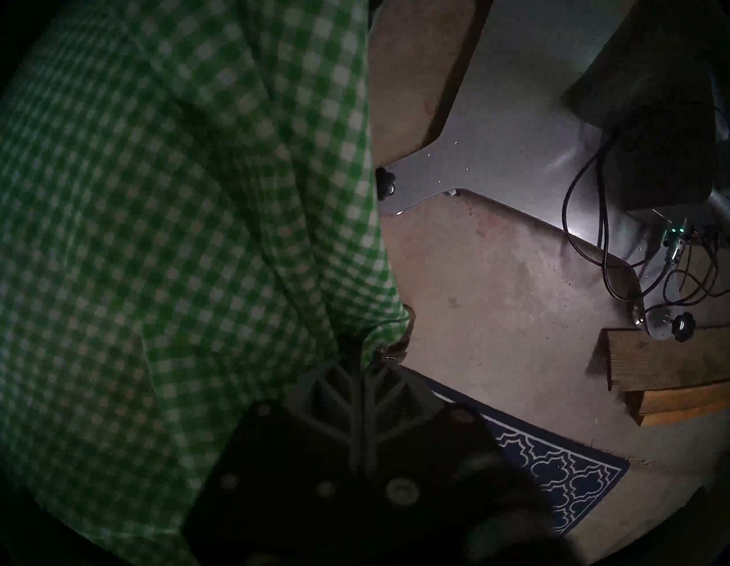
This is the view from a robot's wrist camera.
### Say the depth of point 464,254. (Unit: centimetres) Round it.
65 centimetres

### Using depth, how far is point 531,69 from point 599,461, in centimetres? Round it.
98 centimetres

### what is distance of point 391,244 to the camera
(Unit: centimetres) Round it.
70 centimetres

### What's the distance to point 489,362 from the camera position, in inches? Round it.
26 inches

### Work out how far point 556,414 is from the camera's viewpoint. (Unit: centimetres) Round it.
63 centimetres

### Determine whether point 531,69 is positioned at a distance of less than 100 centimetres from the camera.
yep

